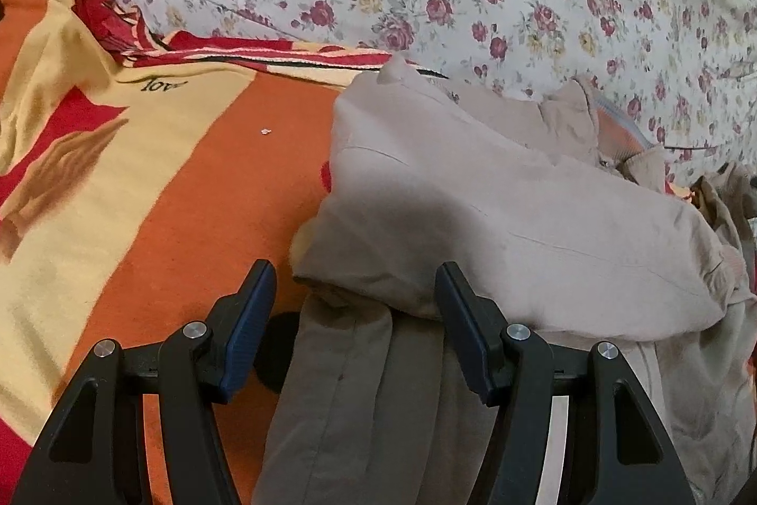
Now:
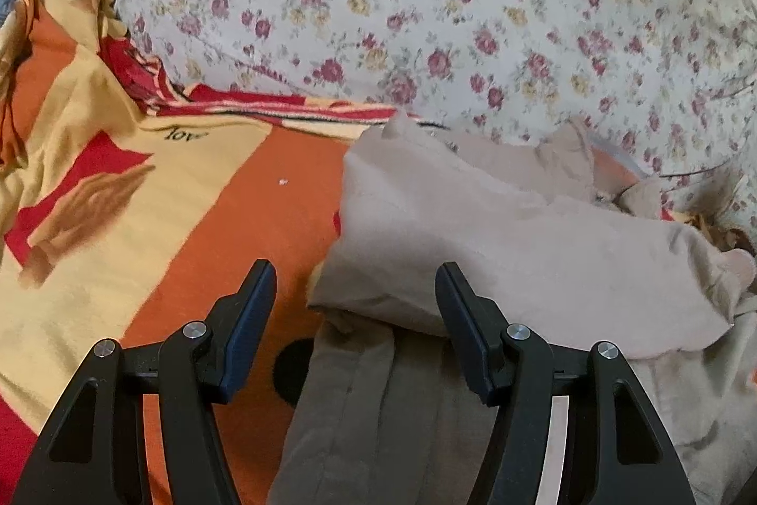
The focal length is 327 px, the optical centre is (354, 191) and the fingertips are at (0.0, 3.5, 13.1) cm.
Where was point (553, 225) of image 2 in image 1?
[558, 187]
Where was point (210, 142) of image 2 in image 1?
[189, 92]
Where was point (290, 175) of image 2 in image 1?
[274, 124]
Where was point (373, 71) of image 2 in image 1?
[366, 14]
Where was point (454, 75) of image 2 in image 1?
[455, 22]
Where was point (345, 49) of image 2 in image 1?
out of view
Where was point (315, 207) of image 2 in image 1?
[301, 159]
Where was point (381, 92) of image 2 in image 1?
[374, 37]
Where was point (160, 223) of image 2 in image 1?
[131, 183]
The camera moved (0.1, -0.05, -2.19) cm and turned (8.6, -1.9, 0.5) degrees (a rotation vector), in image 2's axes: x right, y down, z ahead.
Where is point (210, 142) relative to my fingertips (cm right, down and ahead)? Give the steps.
Match in image 1: (189, 92)
Lens distortion: too large to triangulate
Depth ≈ 26.1 cm
Right of the camera ≈ -12.4 cm
Down from the camera ≈ -4.2 cm
Offset = (right, down, depth) − fingertips = (-12.4, -4.2, 26.1) − (0.0, 3.5, 13.1) = (-12.4, -7.7, 13.0) cm
Is that point where the fingertips would close? no
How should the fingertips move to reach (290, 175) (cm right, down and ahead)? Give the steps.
Match in image 1: (274, 124)
Lens distortion: small
With the camera's turn undone = (274, 124) rotated by (-8.6, 1.9, -0.5) degrees = (286, 175)
Shift in x = 286 − 290 = -4 px, too small to triangulate
Depth ≈ 24.2 cm
Right of the camera = (x − centre x) × depth / focal length = (290 − 354) × 24.2 / 327 = -4.7 cm
Down from the camera = (y − centre y) × depth / focal length = (175 − 191) × 24.2 / 327 = -1.2 cm
Offset = (right, down, depth) − fingertips = (-4.7, -1.2, 24.2) − (0.0, 3.5, 13.1) = (-4.7, -4.7, 11.1) cm
Is that point where the fingertips would close? no
